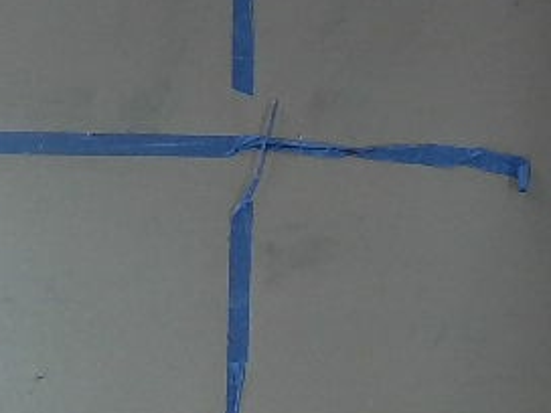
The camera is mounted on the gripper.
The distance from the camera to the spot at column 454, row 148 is 17.4 in.
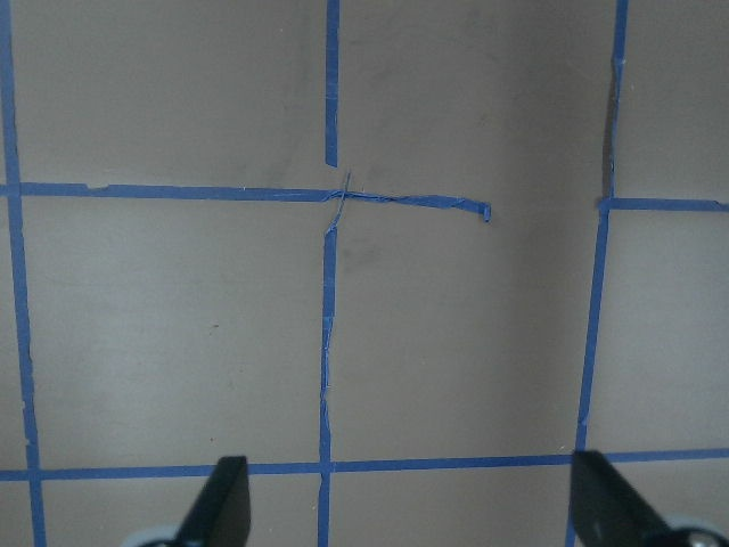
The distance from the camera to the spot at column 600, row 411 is 19.4 in.
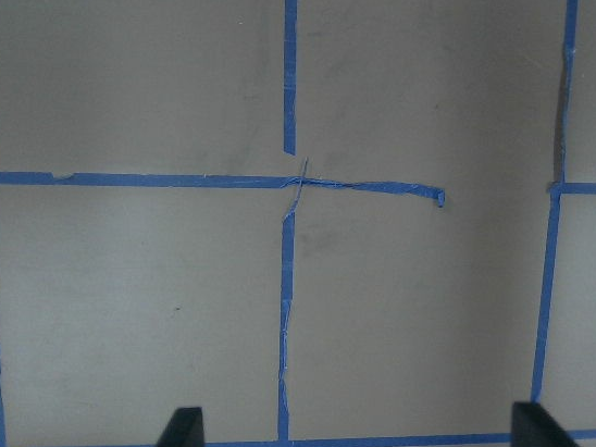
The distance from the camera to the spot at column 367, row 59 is 16.3 in.
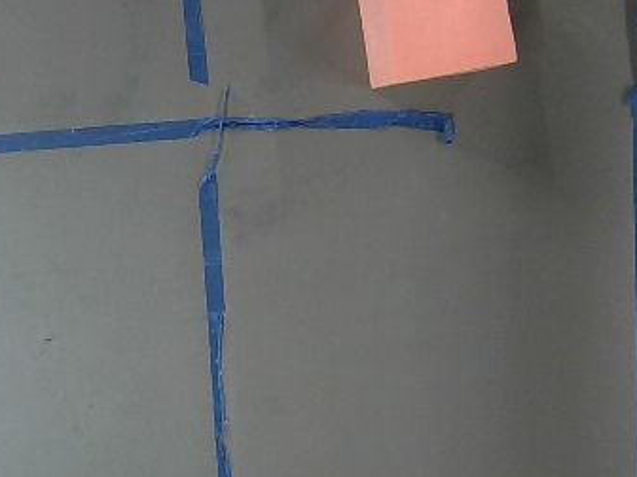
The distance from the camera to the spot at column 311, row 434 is 19.6 in.
